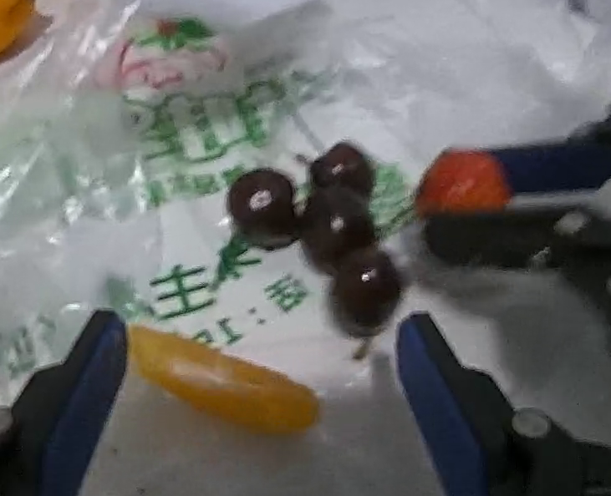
**Question:** Looking at this photo, what's the depth of the orange segment seen at 228,394?
**Answer:** 134mm.

**Question:** The spot at pixel 448,91 and the spot at pixel 6,289: which of them is farther from the lens?
**Answer:** The spot at pixel 448,91 is the more distant one.

**Question:** In this picture, how far from the camera is the spot at pixel 579,457?
**Answer:** Maybe 72mm.

**Question:** Depth of the spot at pixel 513,130 from the viewer?
**Answer:** I'd say 226mm.

**Question:** At what distance from the camera does the spot at pixel 487,454 appear?
**Answer:** Looks like 75mm.

**Question:** distance from camera to the spot at pixel 278,133?
**Answer:** I'd say 231mm.

**Question:** Say the depth of the spot at pixel 398,30.
**Answer:** About 223mm from the camera.

